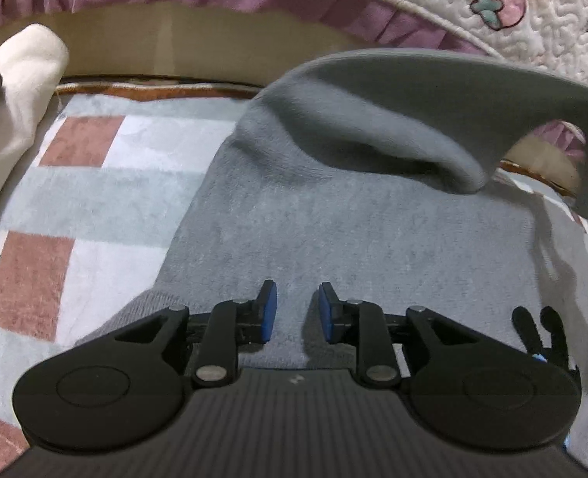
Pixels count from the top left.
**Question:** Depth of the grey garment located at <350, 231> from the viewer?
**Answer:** 0.198 metres

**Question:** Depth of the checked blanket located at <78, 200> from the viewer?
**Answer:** 0.164 metres

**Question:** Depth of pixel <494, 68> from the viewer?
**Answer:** 0.140 metres

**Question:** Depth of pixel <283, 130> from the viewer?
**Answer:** 0.193 metres

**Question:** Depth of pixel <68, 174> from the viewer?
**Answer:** 0.170 metres

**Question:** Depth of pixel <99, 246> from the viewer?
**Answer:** 0.155 metres

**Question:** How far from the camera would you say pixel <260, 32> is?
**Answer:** 0.225 metres

